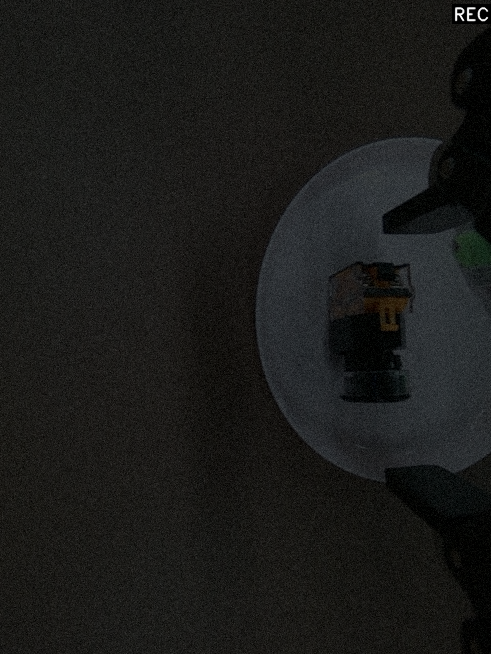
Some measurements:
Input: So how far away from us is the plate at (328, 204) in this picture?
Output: Seen from the camera, the plate at (328, 204) lies at a depth of 21.1 centimeters.
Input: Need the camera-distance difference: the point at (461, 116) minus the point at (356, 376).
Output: Taking the point at (356, 376) as the reference, the point at (461, 116) is farther away by 4.5 centimeters.
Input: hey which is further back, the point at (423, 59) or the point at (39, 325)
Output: Between the point at (39, 325) and the point at (423, 59), the one that lies farther from the camera is the point at (423, 59).
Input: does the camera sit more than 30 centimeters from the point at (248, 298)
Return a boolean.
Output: false
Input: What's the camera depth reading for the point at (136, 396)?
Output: Seen from the camera, the point at (136, 396) lies at a depth of 19.8 centimeters.
